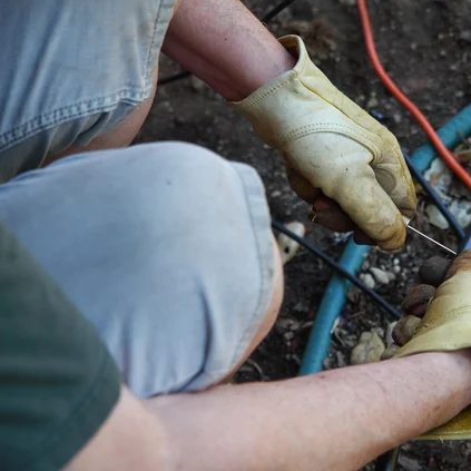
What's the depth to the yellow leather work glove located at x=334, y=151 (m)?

The camera is 0.774 m from the yellow leather work glove located at x=334, y=151.

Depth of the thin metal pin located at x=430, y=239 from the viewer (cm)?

The depth is 89.7 cm.

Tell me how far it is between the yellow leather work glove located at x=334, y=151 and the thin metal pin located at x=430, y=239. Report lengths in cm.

Best guess: 16.9 cm.

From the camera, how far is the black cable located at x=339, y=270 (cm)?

I'd say 93.5 cm.

